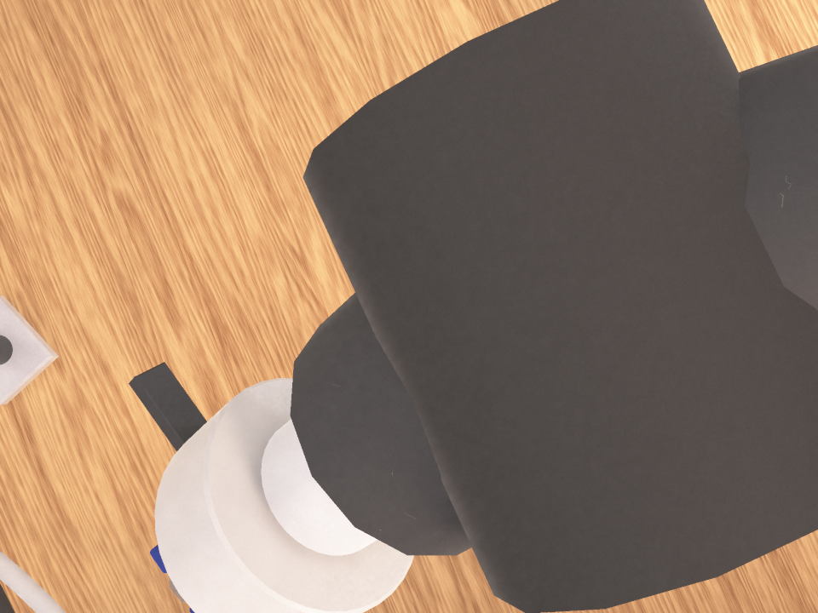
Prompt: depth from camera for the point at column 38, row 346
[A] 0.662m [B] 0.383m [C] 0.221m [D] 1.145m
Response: A

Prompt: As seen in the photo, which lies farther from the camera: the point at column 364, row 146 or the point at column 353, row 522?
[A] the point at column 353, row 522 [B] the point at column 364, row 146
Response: A

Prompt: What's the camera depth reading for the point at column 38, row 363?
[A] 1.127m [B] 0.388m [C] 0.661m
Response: C

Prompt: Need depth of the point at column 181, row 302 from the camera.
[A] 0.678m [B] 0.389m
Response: A

